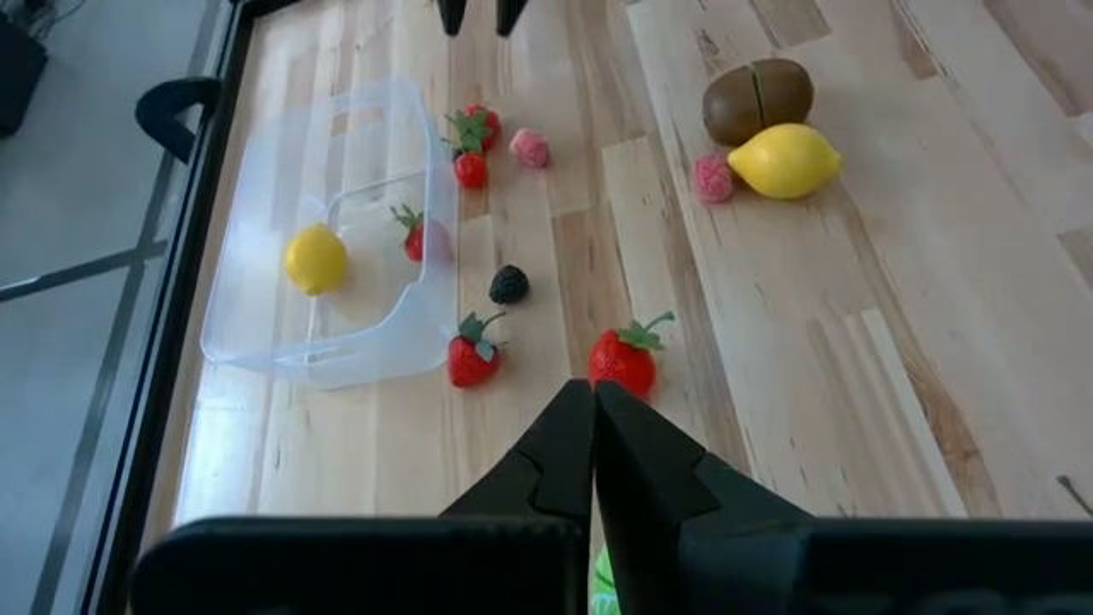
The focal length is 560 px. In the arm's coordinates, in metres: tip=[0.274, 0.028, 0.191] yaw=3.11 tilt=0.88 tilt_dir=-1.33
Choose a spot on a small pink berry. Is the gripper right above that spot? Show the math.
Small pink berry: pixel (711, 168)
Spot straight below the gripper: (695, 525)
Gap right in the image ≈ 0.036 m
Gap up in the image ≈ 0.203 m
Image right, in the arm's axes = (cos(yaw), sin(yaw)) = (cos(3.11), sin(3.11)) = (-1.000, 0.032)
Image up, in the arm's axes = (-sin(yaw), cos(yaw)) = (-0.032, -1.000)
Move = gap right × image right + gap up × image up = 0.036 × (-1.000, 0.032) + 0.203 × (-0.032, -1.000) = (-0.042, -0.202) m
Goal = tip + move = (0.274, 0.028) + (-0.042, -0.202) = (0.232, -0.174) m
Length of the move = √((-0.042)² + (-0.202)²) = 0.206 m
Lined up (within 0.02 m)? 0.206 ≥ 0.02, so no
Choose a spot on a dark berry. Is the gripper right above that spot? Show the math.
Dark berry: pixel (509, 287)
Spot straight below the gripper: (695, 525)
Gap right in the image ≈ -0.096 m
Gap up in the image ≈ 0.143 m
Image right, in the arm's axes = (cos(yaw), sin(yaw)) = (cos(3.11), sin(3.11)) = (-1.000, 0.032)
Image up, in the arm's axes = (-sin(yaw), cos(yaw)) = (-0.032, -1.000)
Move = gap right × image right + gap up × image up = -0.096 × (-1.000, 0.032) + 0.143 × (-0.032, -1.000) = (0.091, -0.146) m
Goal = tip + move = (0.274, 0.028) + (0.091, -0.146) = (0.365, -0.118) m
Length of the move = √(0.091² + (-0.146)²) = 0.172 m
Lined up (within 0.02 m)? 0.172 ≥ 0.02, so no
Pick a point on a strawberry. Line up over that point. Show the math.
Strawberry: pixel (472, 352)
Spot straight below the gripper: (695, 525)
Gap right in the image ≈ -0.118 m
Gap up in the image ≈ 0.100 m
Image right, in the arm's axes = (cos(yaw), sin(yaw)) = (cos(3.11), sin(3.11)) = (-1.000, 0.032)
Image up, in the arm's axes = (-sin(yaw), cos(yaw)) = (-0.032, -1.000)
Move = gap right × image right + gap up × image up = -0.118 × (-1.000, 0.032) + 0.100 × (-0.032, -1.000) = (0.115, -0.104) m
Goal = tip + move = (0.274, 0.028) + (0.115, -0.104) = (0.389, -0.076) m
Length of the move = √(0.115² + (-0.104)²) = 0.155 m
Lined up already (within 0.02 m)? 0.155 ≥ 0.02, so no
